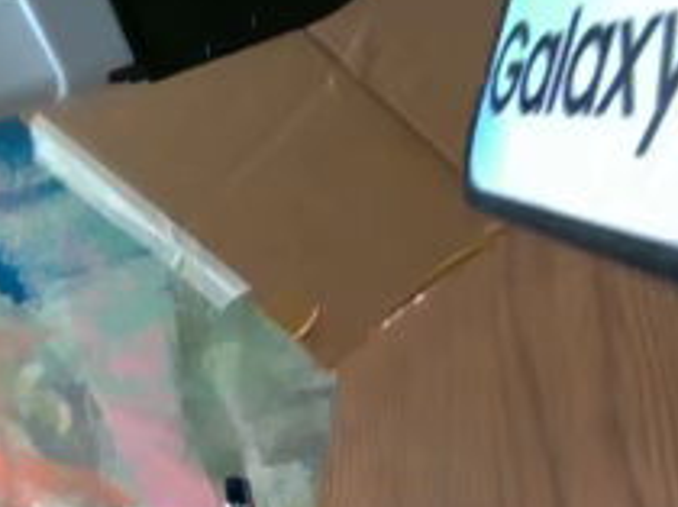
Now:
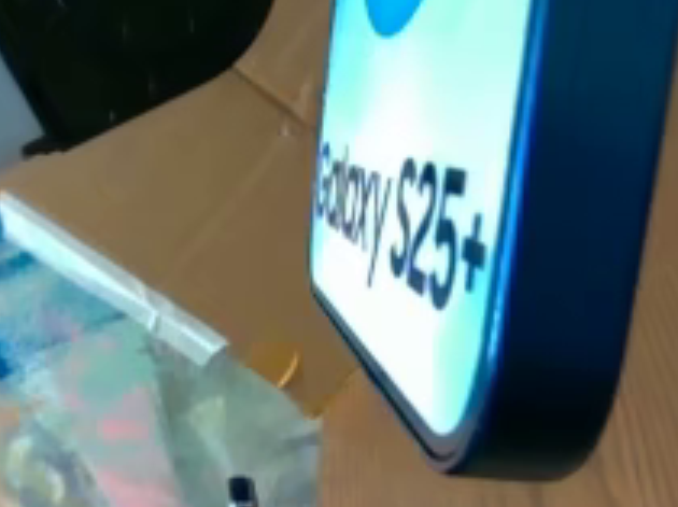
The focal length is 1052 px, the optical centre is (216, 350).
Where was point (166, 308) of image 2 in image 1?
[191, 248]
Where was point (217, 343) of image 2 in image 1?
[239, 288]
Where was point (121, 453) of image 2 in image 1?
[131, 389]
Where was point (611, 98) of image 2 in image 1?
moved
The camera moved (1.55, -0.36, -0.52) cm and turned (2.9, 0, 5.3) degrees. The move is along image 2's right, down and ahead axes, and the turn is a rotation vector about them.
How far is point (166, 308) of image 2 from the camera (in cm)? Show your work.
Same point in image 1: (191, 248)
Lens distortion: small
With the camera's turn undone = (191, 248) rotated by (-2.9, 0, -5.3) degrees = (184, 304)
Parallax in x = 184 - 166 = 18 px
Pixels from centre = 184 - 216 = -32 px
Depth = (focal length * move right - pixels from centre * move ahead) / parallax = (1052 * 1.55 - (-32) * (-0.52)) / 18 = (1630.6 - 16.64) / 18 = 1613.96 / 18 = 89.7 cm
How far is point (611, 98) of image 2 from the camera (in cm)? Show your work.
Same point in image 1: it moved, so can't triangulate
Depth by eye ≈ 5.4 cm
